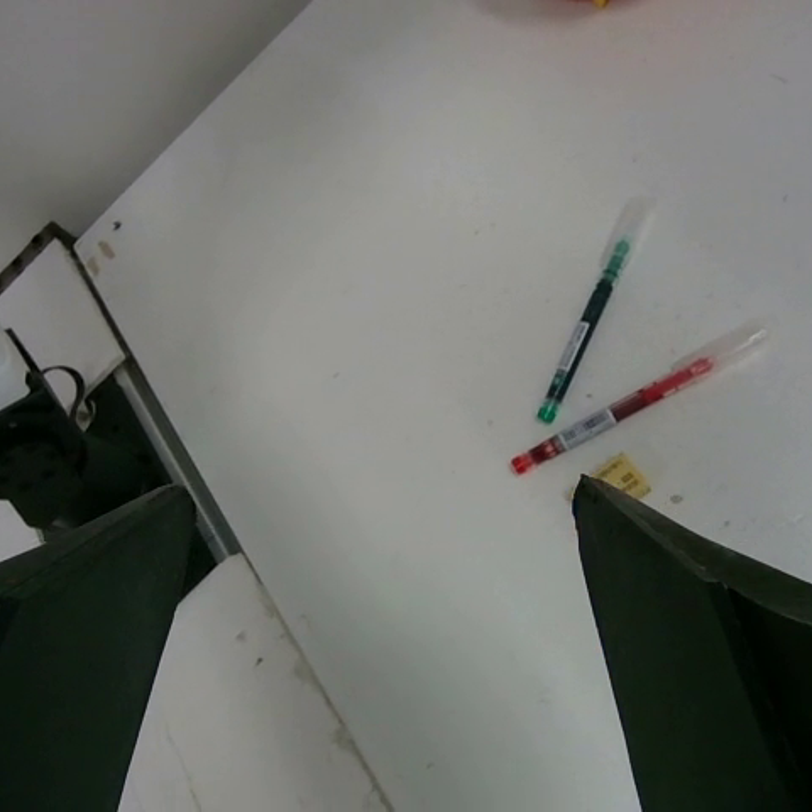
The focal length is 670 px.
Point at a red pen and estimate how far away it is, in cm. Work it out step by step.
Position in the image: (735, 345)
Endpoints: (511, 465), (764, 329)
Apparent span = √((764 - 511)² + (465 - 329)²) = 287 px
Real span ≈ 14.4 cm
Depth = focal length × real span / apparent span = 670 × 14.4 / 287 = 33.6 cm
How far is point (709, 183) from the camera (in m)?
0.372
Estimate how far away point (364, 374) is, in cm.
42.6
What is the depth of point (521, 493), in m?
0.356
